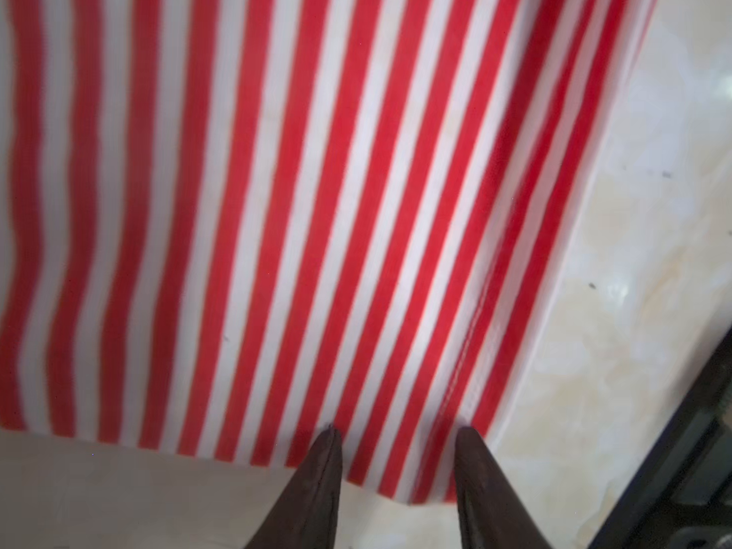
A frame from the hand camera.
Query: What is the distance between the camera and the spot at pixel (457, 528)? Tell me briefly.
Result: Somewhere near 130 mm.
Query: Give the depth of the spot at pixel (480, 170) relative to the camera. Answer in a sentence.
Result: Its depth is about 76 mm.
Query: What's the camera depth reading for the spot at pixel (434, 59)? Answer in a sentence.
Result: I'd estimate 67 mm.
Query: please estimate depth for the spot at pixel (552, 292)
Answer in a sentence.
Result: It's 86 mm away.
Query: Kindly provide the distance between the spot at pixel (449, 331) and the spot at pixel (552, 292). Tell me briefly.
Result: Just about 29 mm.
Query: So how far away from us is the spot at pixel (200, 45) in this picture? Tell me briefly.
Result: 63 mm.
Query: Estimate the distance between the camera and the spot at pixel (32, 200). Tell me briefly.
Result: Close to 71 mm.
